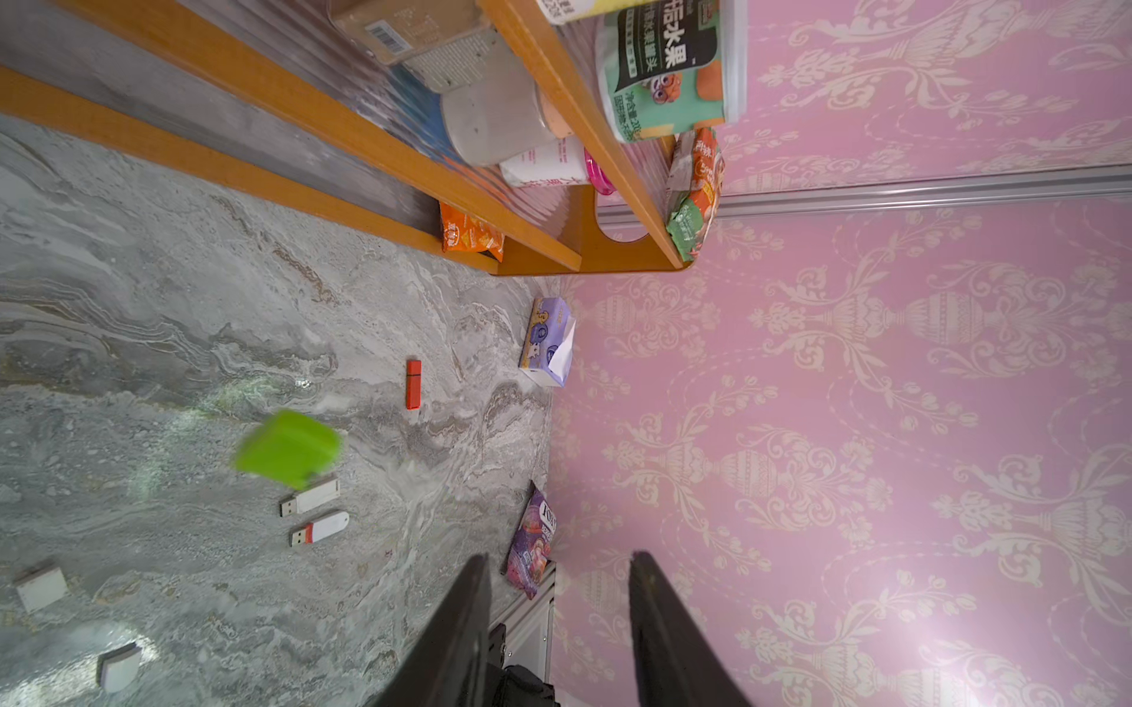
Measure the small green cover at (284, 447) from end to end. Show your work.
Actual span ≈ 7.4 cm
Opposite edges: (250, 433), (328, 467)
Span in pixels = √((328 − 250)² + (467 − 433)²) = 85 px
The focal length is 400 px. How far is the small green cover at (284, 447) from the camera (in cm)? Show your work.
Depth = focal length × actual span / span in pixels = 400 × 7.4 / 85 = 34.8 cm
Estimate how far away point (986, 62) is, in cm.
41.2
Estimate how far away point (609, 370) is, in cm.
86.7
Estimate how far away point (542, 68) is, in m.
0.15
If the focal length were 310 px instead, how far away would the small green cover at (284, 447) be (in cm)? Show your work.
Depth = focal length × actual span / span in pixels = 310 × 7.4 / 85 = 27.0 cm
